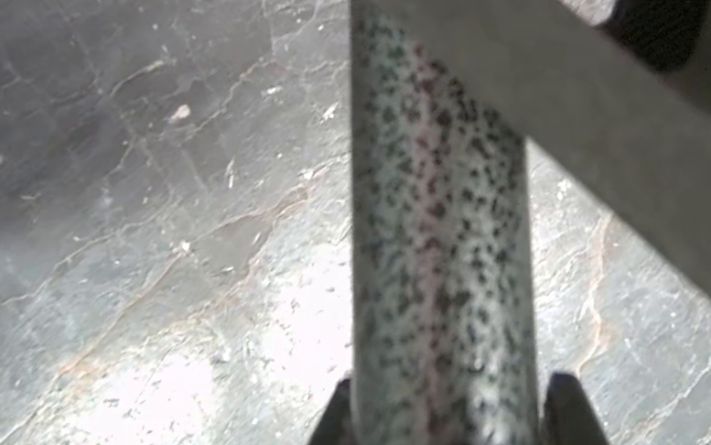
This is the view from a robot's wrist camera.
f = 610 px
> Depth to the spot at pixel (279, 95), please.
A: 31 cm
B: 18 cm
B
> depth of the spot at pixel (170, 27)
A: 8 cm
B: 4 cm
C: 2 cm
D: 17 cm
D
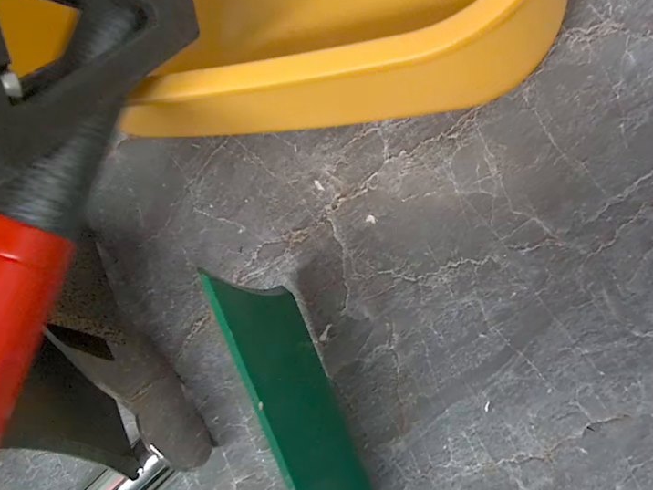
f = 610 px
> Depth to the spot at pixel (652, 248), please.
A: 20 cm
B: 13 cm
A
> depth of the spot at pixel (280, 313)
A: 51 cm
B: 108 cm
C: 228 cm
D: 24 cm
D
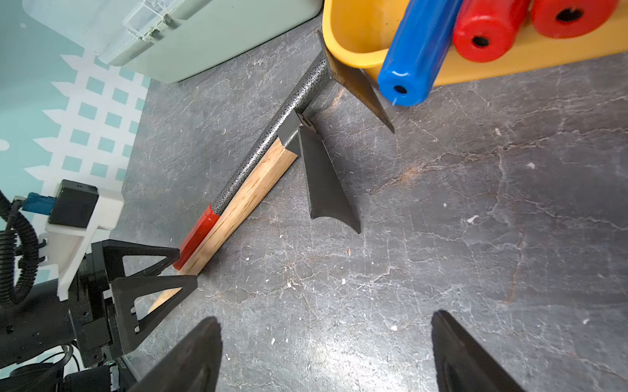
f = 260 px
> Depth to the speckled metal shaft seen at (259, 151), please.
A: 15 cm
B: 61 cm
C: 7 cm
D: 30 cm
D
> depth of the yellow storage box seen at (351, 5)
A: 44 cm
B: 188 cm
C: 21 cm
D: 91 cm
C
